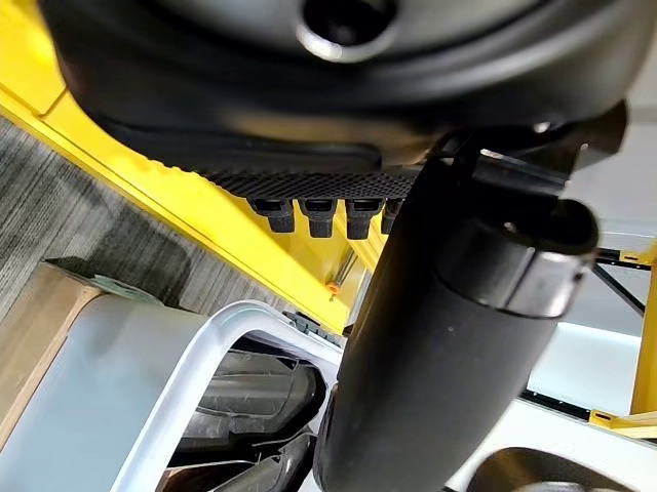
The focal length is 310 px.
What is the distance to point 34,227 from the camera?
1.612 ft

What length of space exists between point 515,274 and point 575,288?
0.018 metres

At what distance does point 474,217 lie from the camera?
65 millimetres

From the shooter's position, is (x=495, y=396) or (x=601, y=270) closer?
(x=495, y=396)

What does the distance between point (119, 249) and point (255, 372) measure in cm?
40.6

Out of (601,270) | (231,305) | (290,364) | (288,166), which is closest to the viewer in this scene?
(288,166)

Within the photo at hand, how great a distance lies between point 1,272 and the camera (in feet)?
1.537

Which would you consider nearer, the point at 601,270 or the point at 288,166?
the point at 288,166

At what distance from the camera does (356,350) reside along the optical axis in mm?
99

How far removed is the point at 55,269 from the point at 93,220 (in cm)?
10.2

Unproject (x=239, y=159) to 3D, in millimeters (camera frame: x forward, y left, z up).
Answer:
(65, 21, 20)

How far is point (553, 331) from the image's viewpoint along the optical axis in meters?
0.078

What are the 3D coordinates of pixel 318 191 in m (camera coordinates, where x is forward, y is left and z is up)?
(0.106, 0.008, 0.023)

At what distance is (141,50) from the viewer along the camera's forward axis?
45mm

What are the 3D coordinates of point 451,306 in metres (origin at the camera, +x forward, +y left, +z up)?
(0.073, -0.025, -0.012)

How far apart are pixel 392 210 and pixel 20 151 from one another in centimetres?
60.8

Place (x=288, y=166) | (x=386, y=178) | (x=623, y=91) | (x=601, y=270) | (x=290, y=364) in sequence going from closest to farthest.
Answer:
(x=623, y=91), (x=288, y=166), (x=386, y=178), (x=290, y=364), (x=601, y=270)

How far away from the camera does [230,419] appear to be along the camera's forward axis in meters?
0.394

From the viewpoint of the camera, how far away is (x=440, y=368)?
8.1 centimetres

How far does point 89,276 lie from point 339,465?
0.647 m

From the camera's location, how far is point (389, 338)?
86 mm

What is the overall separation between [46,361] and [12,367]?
82 millimetres
